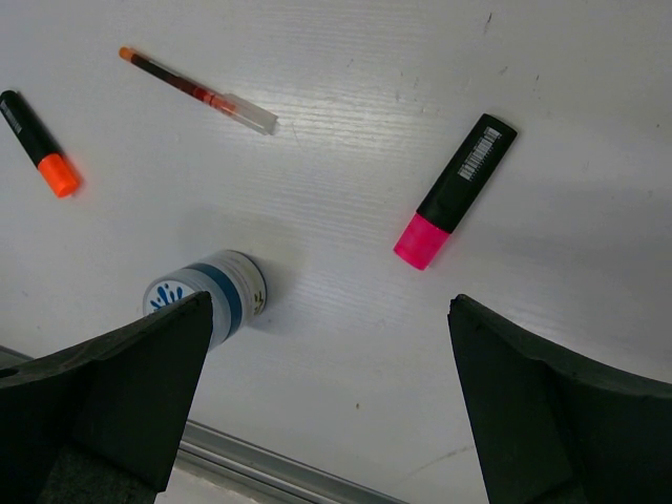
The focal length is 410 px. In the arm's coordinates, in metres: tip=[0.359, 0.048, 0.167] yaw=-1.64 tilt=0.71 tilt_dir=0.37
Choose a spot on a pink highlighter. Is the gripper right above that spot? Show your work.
Pink highlighter: pixel (477, 158)
Where the gripper would land: (408, 230)
Offset right in the picture ≈ 0.041 m
Offset up in the picture ≈ 0.048 m
Picture right, in the arm's axes = (cos(yaw), sin(yaw)) = (cos(-1.64), sin(-1.64)) = (-0.069, -0.998)
Picture up, in the arm's axes = (-sin(yaw), cos(yaw)) = (0.998, -0.069)
Move = offset right * picture right + offset up * picture up = 0.041 * (-0.069, -0.998) + 0.048 * (0.998, -0.069) = (0.045, -0.044) m
New position = tip + move = (0.359, 0.048) + (0.045, -0.044) = (0.404, 0.004) m
Distance to move = sqrt(0.045^2 + (-0.044)^2) = 0.063 m
Lined up (within 0.02 m)? 0.063 >= 0.02, so no
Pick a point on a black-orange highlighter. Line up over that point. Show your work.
Black-orange highlighter: pixel (45, 154)
Where the gripper would land: (408, 230)
Offset right in the picture ≈ -0.332 m
Offset up in the picture ≈ 0.047 m
Picture right, in the arm's axes = (cos(yaw), sin(yaw)) = (cos(-1.64), sin(-1.64)) = (-0.069, -0.998)
Picture up, in the arm's axes = (-sin(yaw), cos(yaw)) = (0.998, -0.069)
Move = offset right * picture right + offset up * picture up = -0.332 * (-0.069, -0.998) + 0.047 * (0.998, -0.069) = (0.070, 0.328) m
New position = tip + move = (0.359, 0.048) + (0.070, 0.328) = (0.429, 0.376) m
Distance to move = sqrt(0.070^2 + 0.328^2) = 0.335 m
Lined up to begin with (within 0.02 m)? 0.335 >= 0.02, so no
